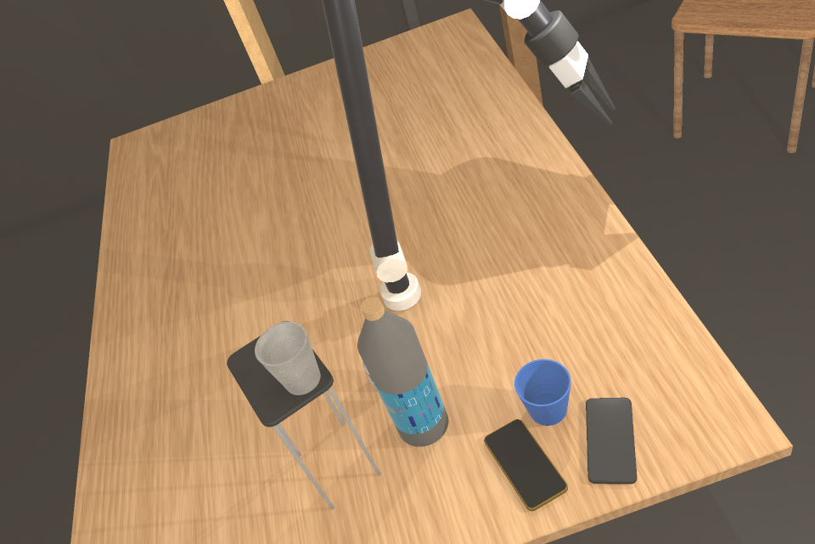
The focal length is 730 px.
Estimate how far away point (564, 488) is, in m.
1.088
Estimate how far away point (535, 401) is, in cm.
120.5
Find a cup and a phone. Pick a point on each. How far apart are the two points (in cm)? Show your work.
Cup: at (544, 390), depth ~ 120.6 cm
Phone: at (610, 441), depth ~ 112.0 cm
Gap across the image ~ 10.6 cm
Depth gap = 120.6 - 112.0 = 8.6 cm
Distance = sqrt(gap across the image**2 + depth gap**2) = sqrt(10.6**2 + 8.6**2) = 13.6 cm
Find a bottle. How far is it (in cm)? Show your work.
Pixel: (401, 375)
Opposite edges: (373, 383), (425, 359)
Size in the image = sqrt((425 - 373)**2 + (383 - 359)**2) = 57 px
Actual size ~ 8.4 cm
Depth = focal length * actual size / size in the image = 730 * 8.4 / 57 = 107.6 cm
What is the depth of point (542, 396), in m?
1.209
